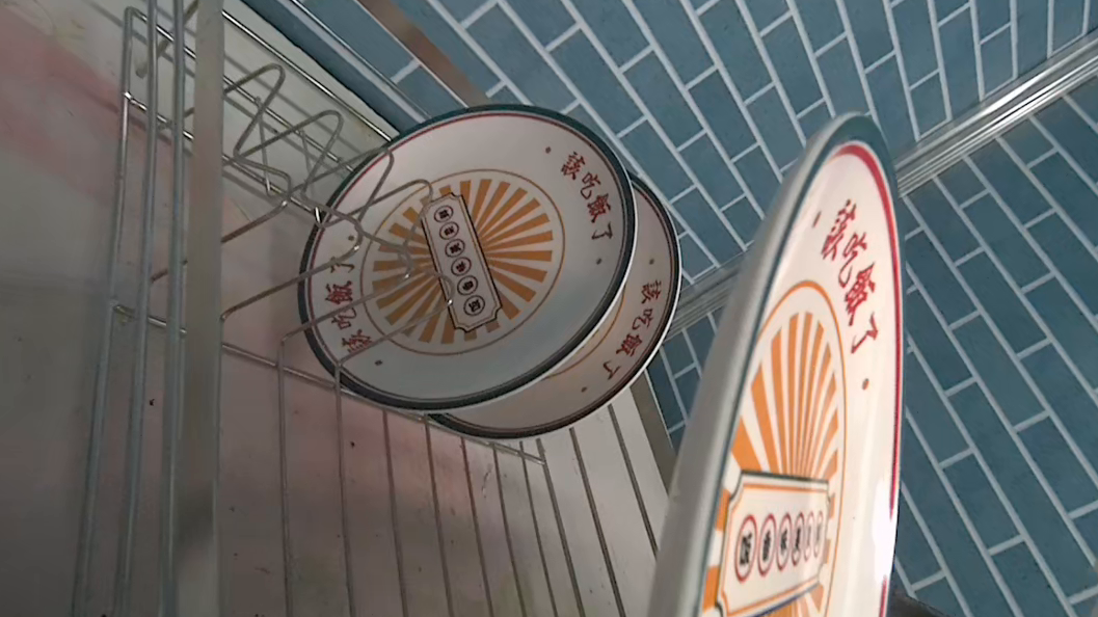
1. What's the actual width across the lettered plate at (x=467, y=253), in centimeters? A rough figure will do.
18 centimeters
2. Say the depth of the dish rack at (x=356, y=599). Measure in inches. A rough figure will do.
13 inches
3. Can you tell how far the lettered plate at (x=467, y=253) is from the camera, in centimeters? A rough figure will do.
38 centimeters
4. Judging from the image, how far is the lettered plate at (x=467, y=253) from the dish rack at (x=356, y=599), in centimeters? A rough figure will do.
17 centimeters
